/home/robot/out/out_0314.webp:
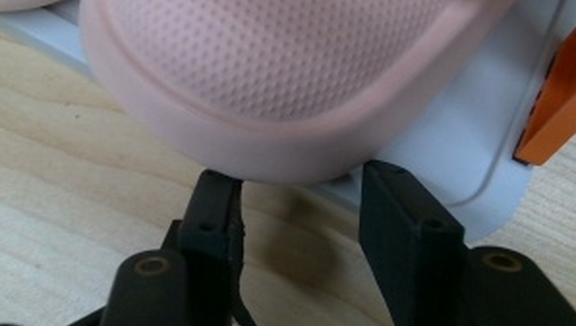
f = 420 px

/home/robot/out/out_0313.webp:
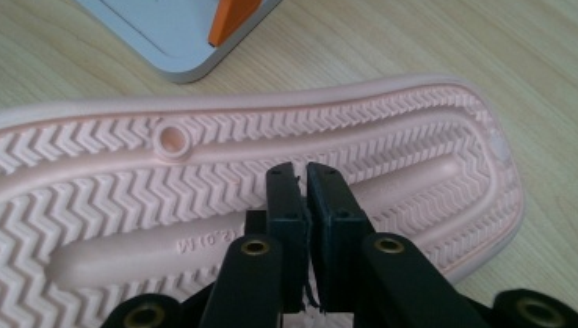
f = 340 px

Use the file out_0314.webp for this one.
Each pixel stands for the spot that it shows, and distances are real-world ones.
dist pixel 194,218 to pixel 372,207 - 0.037m.
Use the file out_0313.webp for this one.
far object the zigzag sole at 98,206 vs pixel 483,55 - Pixel 483,55.
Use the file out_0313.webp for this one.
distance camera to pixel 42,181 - 0.086m.
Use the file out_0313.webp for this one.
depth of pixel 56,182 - 0.087m.
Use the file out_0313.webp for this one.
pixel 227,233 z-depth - 0.106m.
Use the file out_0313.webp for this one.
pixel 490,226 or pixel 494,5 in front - Pixel 490,226.
